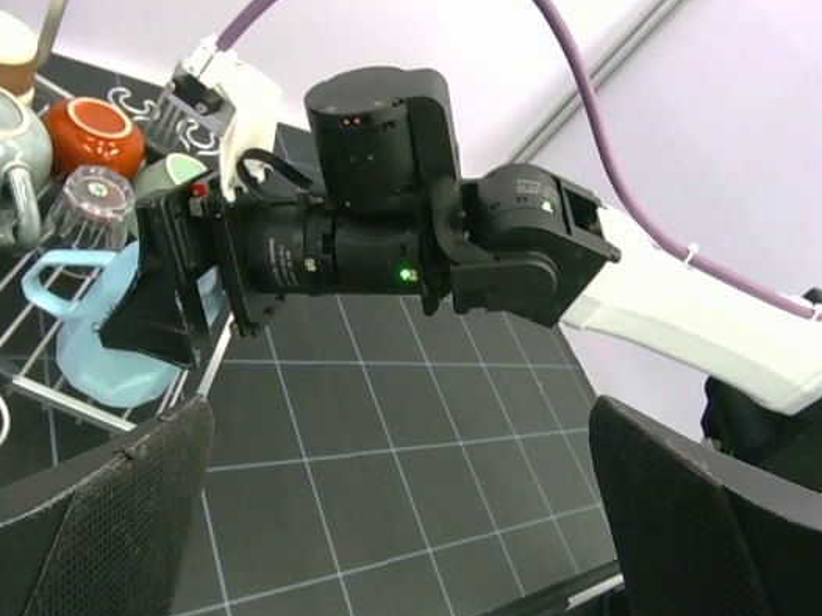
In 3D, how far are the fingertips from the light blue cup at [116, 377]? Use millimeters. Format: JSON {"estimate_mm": 320}
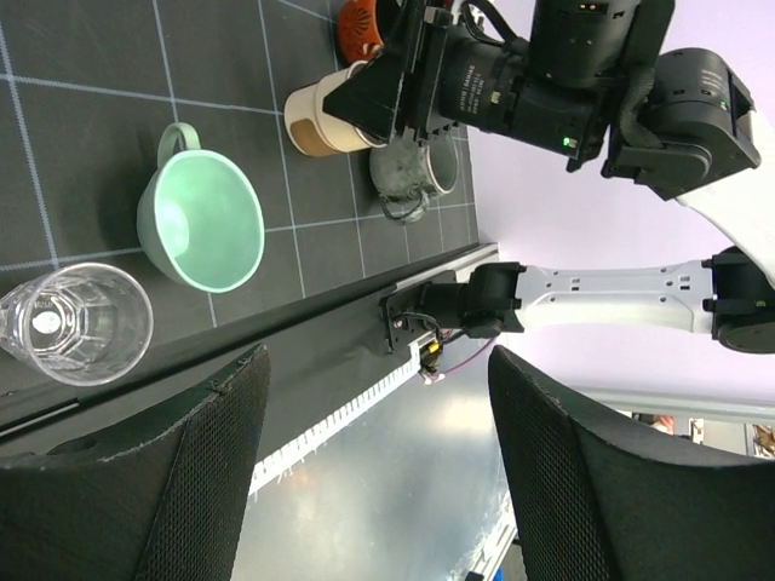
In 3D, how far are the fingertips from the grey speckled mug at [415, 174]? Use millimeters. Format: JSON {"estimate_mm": 400}
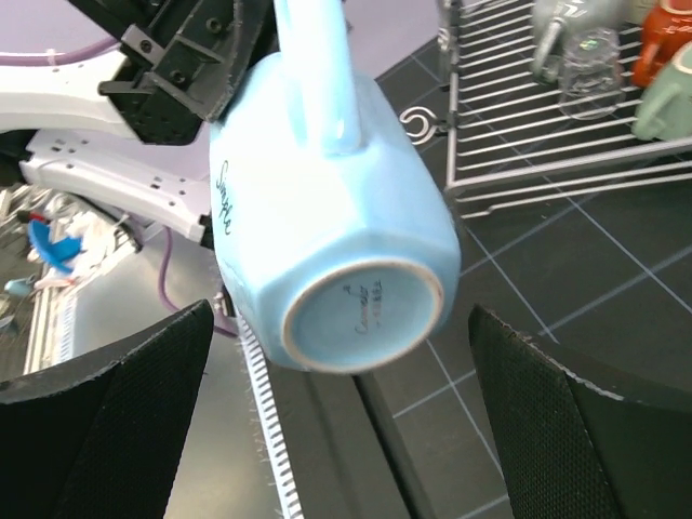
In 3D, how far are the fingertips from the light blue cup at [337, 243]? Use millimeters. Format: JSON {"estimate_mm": 51}
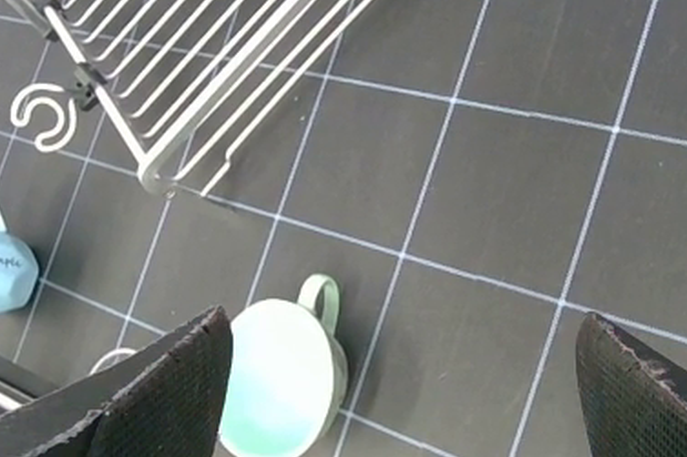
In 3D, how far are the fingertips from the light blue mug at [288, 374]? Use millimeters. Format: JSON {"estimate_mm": 335}
